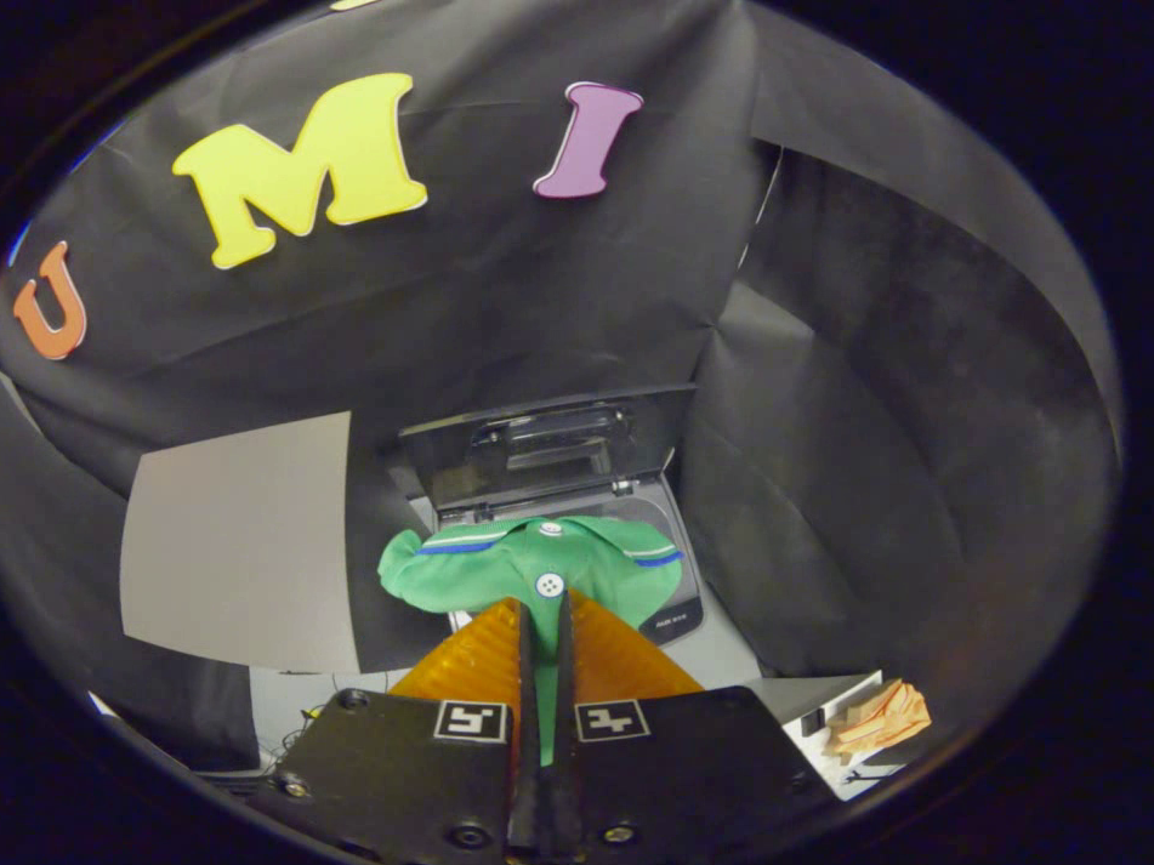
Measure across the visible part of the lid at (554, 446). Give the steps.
Real size ≈ 36.8 cm
Opposite edges: (416, 471), (682, 424)
Apparent size = √((682 − 416)² + (471 − 424)²) = 270 px
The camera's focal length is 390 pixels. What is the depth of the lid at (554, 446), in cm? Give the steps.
Depth = focal length × real size ÷ apparent size = 390 × 36.8 ÷ 270 = 53.2 cm
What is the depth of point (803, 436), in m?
0.690
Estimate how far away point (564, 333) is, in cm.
84.4
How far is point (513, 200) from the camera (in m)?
0.525
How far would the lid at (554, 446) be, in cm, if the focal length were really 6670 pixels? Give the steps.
Depth = focal length × real size ÷ apparent size = 6670 × 36.8 ÷ 270 = 909.1 cm
